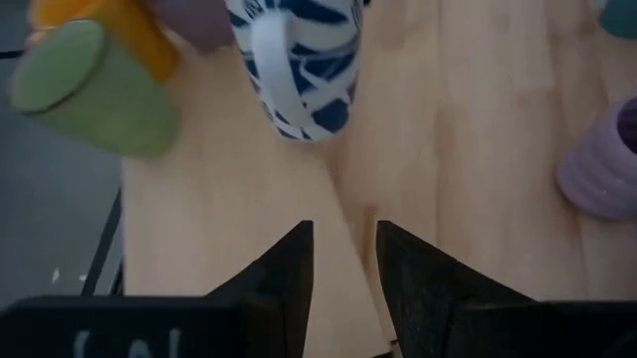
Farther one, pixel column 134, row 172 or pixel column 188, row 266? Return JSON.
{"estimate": "pixel column 134, row 172"}
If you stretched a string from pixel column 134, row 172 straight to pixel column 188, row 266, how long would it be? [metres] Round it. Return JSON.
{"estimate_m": 0.12}
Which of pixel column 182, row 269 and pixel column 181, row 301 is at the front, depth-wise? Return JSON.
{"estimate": "pixel column 181, row 301"}
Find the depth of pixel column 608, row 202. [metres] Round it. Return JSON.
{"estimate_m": 0.29}
